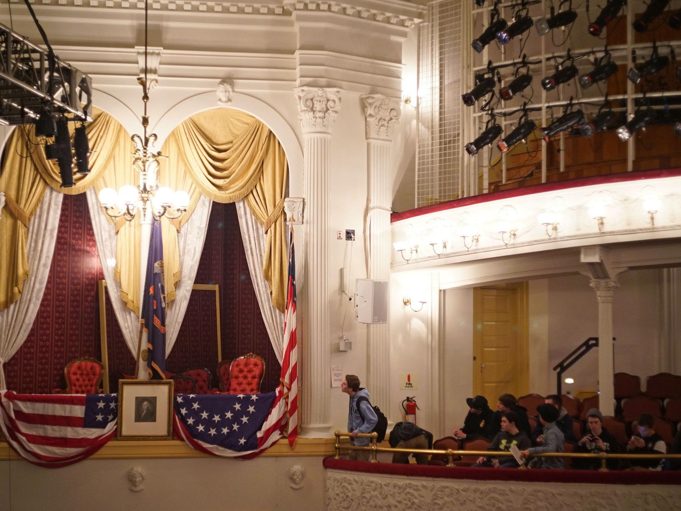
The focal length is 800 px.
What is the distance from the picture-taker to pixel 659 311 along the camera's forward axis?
1212 centimetres

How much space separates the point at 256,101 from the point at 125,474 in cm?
473

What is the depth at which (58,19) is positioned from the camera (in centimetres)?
978

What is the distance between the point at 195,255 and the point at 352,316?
7.11ft

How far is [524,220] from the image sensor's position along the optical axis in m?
9.15

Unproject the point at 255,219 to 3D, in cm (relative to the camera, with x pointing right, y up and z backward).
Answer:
(-109, 46, -1036)

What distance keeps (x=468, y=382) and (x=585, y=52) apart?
15.4 ft

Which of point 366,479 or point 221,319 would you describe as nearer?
point 366,479

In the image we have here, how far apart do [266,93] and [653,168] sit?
15.5 ft

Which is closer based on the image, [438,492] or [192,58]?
[438,492]

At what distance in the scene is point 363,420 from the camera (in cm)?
885

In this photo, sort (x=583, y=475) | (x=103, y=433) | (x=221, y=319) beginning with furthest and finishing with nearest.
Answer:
(x=221, y=319) > (x=103, y=433) > (x=583, y=475)

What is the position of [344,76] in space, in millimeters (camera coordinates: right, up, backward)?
(50, 2252, -10120)

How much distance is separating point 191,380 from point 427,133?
454cm

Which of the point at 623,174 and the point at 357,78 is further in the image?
the point at 357,78

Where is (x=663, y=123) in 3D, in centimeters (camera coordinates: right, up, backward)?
(414, 169, -1040)

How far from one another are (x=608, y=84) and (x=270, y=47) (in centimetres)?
547

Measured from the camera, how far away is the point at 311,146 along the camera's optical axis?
9.89 metres

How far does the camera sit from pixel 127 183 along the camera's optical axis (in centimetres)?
1012

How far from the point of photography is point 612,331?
370 inches

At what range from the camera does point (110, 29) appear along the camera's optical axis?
990 centimetres

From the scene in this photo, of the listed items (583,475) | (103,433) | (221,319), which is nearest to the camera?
(583,475)

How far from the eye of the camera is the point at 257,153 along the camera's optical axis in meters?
10.3
